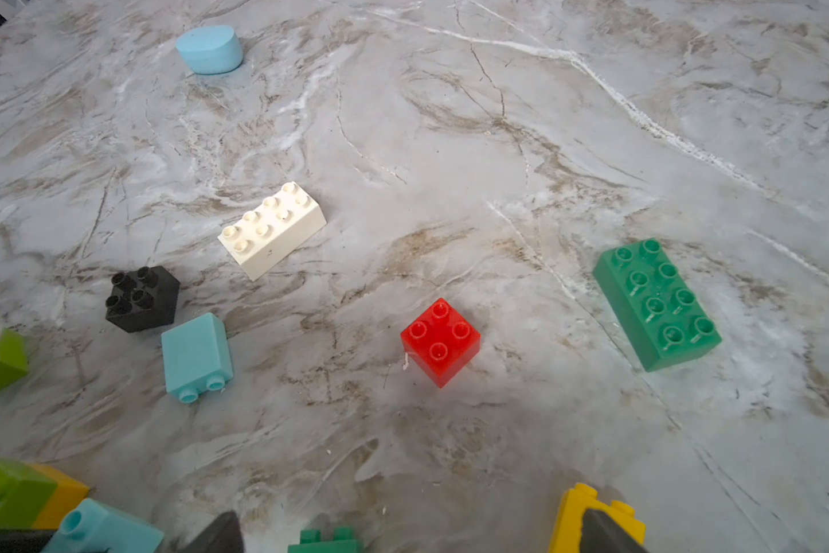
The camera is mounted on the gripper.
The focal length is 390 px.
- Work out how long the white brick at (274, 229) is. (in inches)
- 2.5 in
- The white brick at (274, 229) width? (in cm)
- 3.6 cm
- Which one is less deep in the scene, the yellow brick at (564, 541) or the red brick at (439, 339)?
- The yellow brick
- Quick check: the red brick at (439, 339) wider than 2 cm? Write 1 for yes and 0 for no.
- 1
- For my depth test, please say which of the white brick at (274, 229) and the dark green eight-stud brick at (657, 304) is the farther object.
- The white brick
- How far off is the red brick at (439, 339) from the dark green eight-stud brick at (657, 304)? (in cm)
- 11.4 cm
